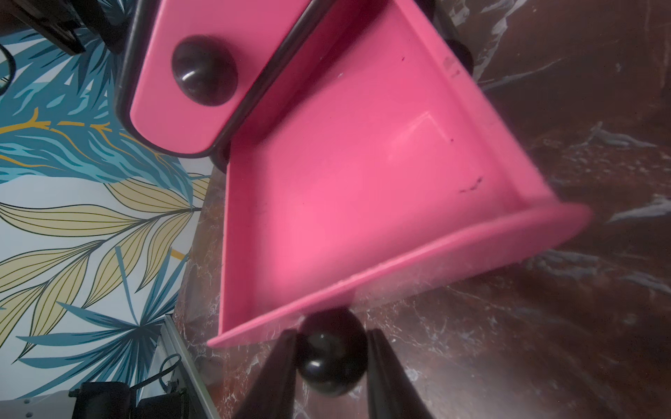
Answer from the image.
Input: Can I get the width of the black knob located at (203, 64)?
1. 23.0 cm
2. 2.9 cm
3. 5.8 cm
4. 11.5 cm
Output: 2
